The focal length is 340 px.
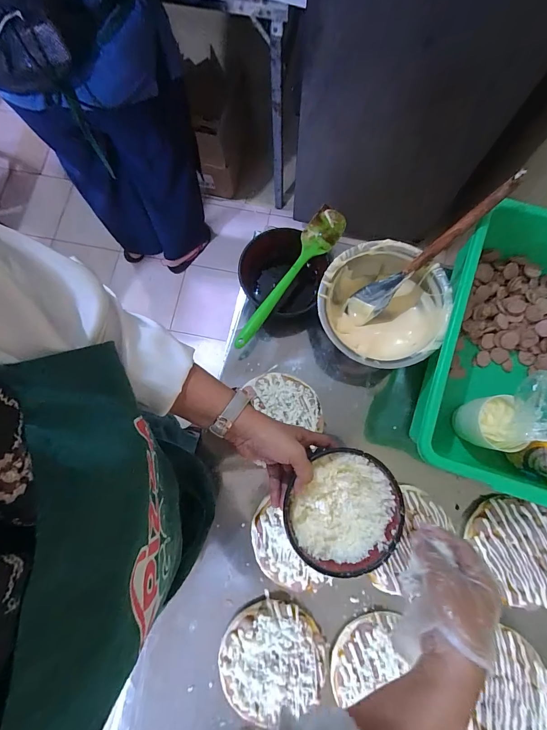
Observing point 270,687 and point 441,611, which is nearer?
point 441,611

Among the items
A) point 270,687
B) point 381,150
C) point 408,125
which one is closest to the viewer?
point 270,687

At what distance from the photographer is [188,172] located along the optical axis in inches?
42.37

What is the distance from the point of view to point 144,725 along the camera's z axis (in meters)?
0.480

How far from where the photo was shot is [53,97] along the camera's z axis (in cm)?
62.7

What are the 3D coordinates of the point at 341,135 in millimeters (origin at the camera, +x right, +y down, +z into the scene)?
(280, -947, 1379)

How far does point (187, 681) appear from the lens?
501mm

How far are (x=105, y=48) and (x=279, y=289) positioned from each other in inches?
23.29

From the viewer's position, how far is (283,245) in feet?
1.820

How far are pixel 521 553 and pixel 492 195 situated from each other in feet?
1.711

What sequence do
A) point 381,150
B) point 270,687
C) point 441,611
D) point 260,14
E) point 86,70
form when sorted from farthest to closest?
point 381,150 → point 260,14 → point 86,70 → point 270,687 → point 441,611

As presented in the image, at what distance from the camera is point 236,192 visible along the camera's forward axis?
156.7cm

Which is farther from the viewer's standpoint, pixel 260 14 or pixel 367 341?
pixel 260 14

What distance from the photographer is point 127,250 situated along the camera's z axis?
57.54 inches

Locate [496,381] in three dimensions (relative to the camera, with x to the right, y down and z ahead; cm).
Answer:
(37.5, 2.6, 56.9)

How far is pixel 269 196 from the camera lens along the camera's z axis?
5.072 ft

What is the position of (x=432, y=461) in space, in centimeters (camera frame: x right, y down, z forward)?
(21.2, 12.6, 45.1)

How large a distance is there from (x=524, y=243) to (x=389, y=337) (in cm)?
26.3

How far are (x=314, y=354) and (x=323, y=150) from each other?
1.272 meters

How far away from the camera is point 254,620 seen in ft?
1.620

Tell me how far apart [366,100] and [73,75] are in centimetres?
99.0

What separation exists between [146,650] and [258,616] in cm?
17.2

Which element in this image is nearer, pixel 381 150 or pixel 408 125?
pixel 408 125
